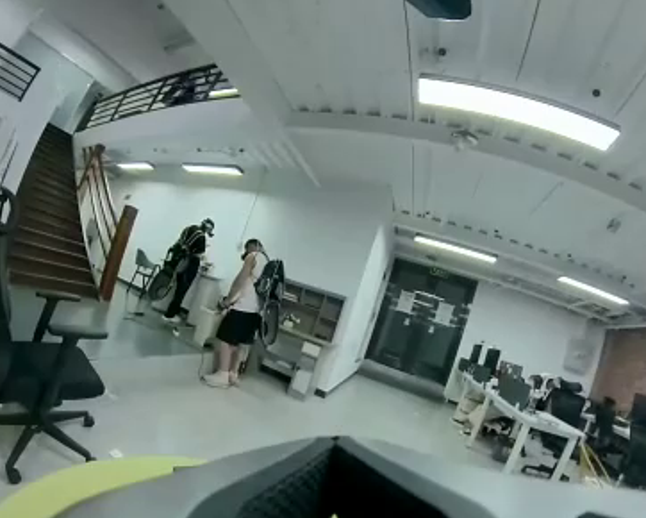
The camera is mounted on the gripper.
So how far is pixel (191, 338) from pixel (505, 426)?
[A] 2.82 m
[B] 4.20 m
[C] 1.90 m
[B]
what depth is pixel (211, 125) at
[A] 1.41 m
[B] 2.85 m
[B]
Could you check which is nearer to the camera, pixel (136, 275) or pixel (505, 426)?
[A] pixel (505, 426)
[B] pixel (136, 275)
[A]
